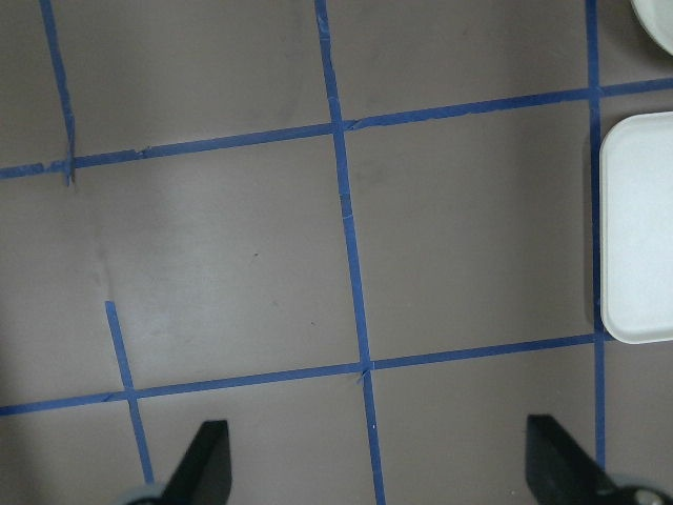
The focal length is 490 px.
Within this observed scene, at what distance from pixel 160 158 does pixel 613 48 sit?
427 mm

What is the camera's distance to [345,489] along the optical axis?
0.532m

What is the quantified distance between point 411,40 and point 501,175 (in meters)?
0.149

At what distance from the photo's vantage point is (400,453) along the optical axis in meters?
0.523

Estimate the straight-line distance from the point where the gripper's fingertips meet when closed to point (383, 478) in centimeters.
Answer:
41.5

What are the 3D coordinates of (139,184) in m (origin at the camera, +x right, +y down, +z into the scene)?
(-0.189, -0.064, 0.463)

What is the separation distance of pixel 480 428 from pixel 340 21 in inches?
16.83

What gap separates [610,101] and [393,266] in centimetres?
25.1

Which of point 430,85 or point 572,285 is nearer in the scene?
point 430,85

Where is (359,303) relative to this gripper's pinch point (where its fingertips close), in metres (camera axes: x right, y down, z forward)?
(0.009, -0.007, 0.329)

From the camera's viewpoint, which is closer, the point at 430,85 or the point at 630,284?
the point at 430,85

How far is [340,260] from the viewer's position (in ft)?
1.575

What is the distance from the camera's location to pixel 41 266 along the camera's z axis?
1.571 ft

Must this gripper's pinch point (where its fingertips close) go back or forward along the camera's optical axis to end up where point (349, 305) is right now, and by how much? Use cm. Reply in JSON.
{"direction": "forward", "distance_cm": 32.9}

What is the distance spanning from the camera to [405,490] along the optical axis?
533mm

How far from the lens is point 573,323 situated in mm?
494

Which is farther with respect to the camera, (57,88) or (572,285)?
(572,285)

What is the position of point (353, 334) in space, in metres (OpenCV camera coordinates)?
(0.015, 0.083, 0.496)

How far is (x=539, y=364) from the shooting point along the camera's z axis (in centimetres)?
50.3

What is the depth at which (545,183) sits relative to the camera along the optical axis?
46.5 centimetres

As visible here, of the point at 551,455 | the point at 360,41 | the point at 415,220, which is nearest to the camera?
the point at 551,455

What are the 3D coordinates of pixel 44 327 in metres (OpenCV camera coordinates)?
(-0.297, 0.076, 0.493)

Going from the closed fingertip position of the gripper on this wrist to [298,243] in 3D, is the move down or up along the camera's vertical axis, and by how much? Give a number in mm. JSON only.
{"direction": "up", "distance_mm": 66}

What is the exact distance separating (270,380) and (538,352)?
27.7 cm

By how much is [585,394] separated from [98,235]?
1.700 ft

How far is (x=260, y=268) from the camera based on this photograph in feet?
1.579

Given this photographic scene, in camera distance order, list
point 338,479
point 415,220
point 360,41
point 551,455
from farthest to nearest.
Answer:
point 338,479
point 415,220
point 360,41
point 551,455
